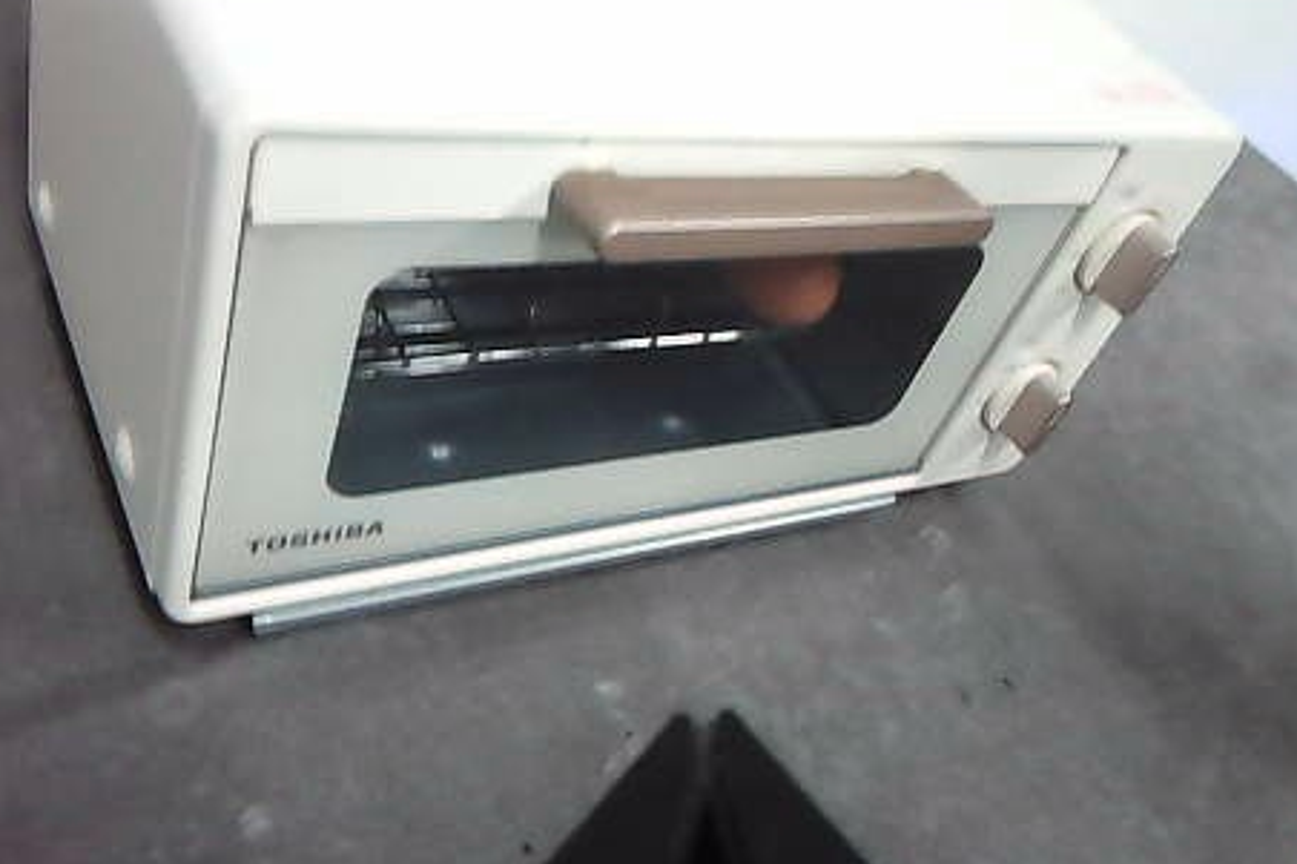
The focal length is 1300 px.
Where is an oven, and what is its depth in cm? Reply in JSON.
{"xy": [489, 4], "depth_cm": 34.4}
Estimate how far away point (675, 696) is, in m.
0.463
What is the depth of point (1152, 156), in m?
0.452
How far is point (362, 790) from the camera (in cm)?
39.6
